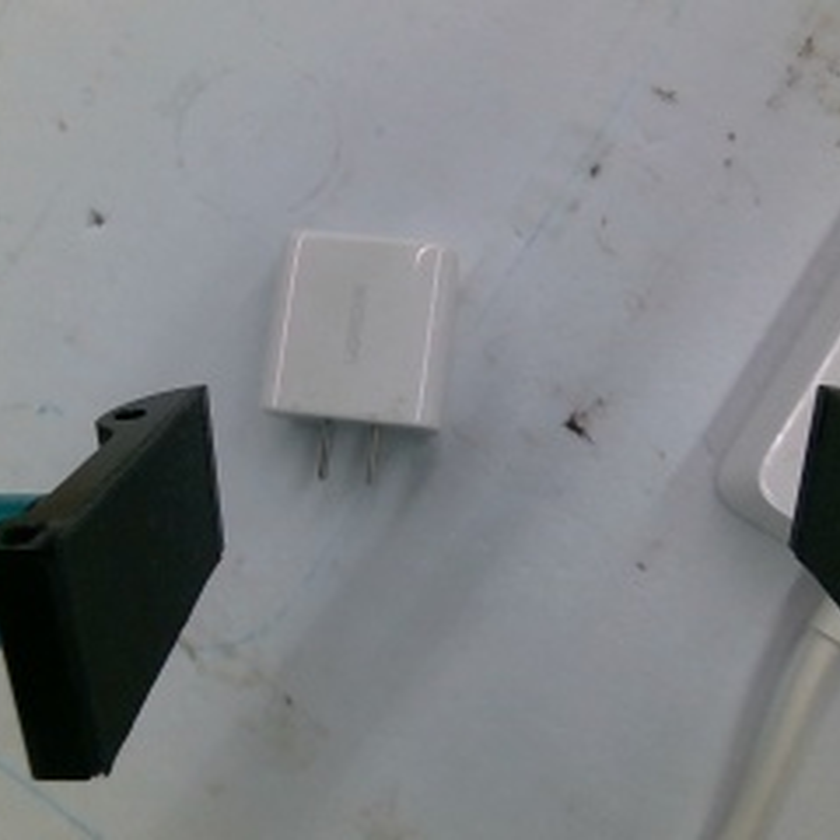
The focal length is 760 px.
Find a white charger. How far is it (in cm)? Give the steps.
Location: (365, 295)
Opposite edges: (272, 349), (446, 367)
Size in the image = √((446 - 272)² + (367 - 349)²) = 175 px
Actual size ≈ 4.5 cm
Distance = focal length × actual size / size in the image = 760 × 4.5 / 175 = 19.5 cm
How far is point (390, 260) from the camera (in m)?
0.20
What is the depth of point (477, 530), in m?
0.21
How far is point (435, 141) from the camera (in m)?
0.23
